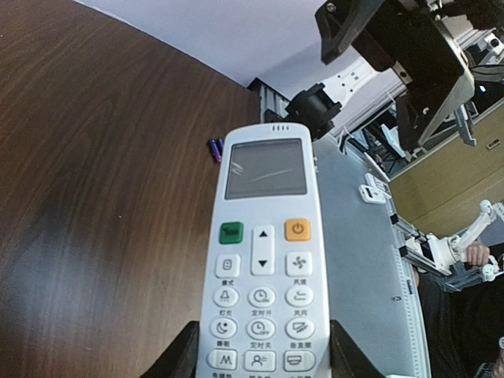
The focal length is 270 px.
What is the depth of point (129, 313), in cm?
22.6
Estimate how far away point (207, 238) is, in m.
0.332
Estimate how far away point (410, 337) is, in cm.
51.8
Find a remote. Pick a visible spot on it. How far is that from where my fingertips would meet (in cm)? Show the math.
Where the fingertips would meet: pixel (261, 334), depth ≈ 9.3 cm
Remote: pixel (264, 328), depth ≈ 7.9 cm
Forward = object depth - fingertip depth = 7.9 - 9.3 = -1.4 cm
Right of the fingertips ≈ 0.1 cm
Down from the fingertips ≈ -1.0 cm
Total distance = sqrt(forward^2 + right^2 + down^2) = sqrt((-1.4)^2 + 0.1^2 + (-1.0)^2) = 1.7 cm
